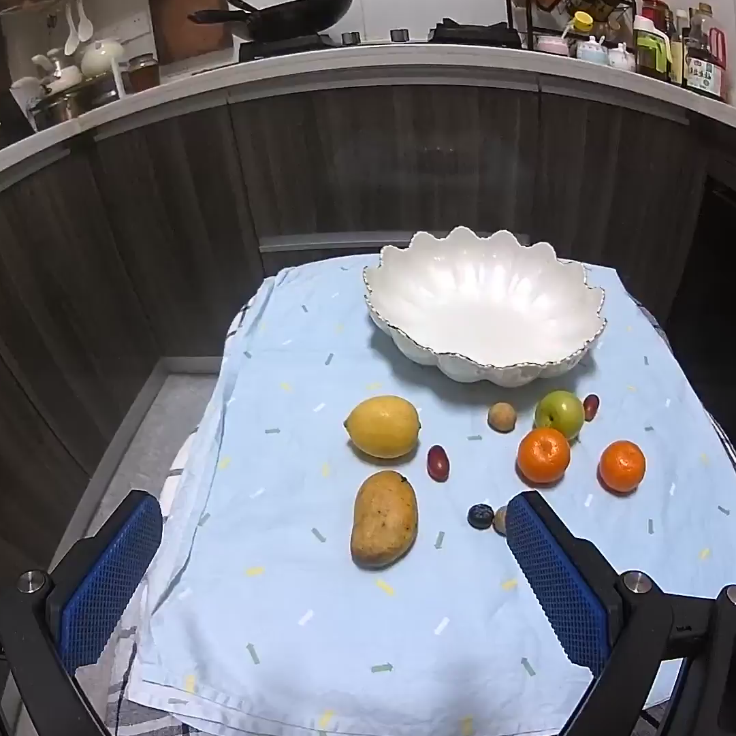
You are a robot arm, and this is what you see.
Working left-to-right across the frame, which of the green apple and the lemon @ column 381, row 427 gets handled last, the lemon or the green apple?
a. the green apple
b. the lemon
a
If the green apple were pulled directly toward the lemon, would it move to the right or left in the image?
a. right
b. left
b
Poking the blueberry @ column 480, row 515 so it moves toward the image's vertical centre line: left or right side?
a. right
b. left
a
Would the blueberry be left of centre in a horizontally flipped copy of this image?
a. no
b. yes
b
